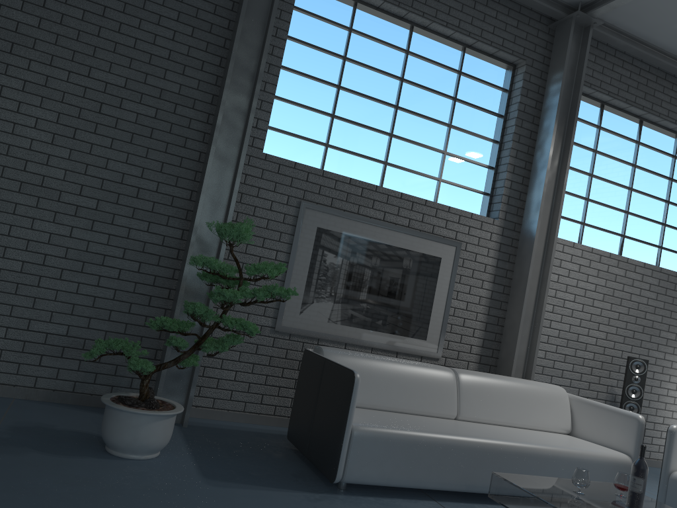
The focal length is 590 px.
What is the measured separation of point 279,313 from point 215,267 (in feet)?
4.89

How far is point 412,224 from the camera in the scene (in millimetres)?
4885

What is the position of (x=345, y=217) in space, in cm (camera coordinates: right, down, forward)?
(5, -29, 464)

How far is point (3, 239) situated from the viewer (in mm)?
3757

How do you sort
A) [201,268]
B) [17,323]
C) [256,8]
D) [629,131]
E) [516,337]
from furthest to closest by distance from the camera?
1. [629,131]
2. [516,337]
3. [256,8]
4. [17,323]
5. [201,268]

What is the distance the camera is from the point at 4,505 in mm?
2248

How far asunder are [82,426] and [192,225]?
1.41 m

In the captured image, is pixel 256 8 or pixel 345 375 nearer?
pixel 345 375

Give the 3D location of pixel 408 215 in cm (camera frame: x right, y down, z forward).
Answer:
(58, -32, 487)

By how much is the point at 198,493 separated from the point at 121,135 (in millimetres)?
2464

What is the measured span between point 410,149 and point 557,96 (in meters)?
1.37

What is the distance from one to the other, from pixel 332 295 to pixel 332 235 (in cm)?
47

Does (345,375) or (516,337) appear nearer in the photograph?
(345,375)

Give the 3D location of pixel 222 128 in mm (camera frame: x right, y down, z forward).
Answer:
(-806, -870, 4073)

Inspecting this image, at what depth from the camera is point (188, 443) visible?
11.6 feet

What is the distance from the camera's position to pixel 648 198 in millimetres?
6189

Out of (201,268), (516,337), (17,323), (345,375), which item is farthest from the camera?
(516,337)

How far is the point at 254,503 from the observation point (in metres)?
2.78

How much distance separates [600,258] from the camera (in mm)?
5674

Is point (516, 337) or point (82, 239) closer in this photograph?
point (82, 239)

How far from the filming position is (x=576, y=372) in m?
5.56

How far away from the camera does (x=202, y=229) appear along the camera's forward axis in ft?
13.2

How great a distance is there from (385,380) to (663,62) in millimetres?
4270
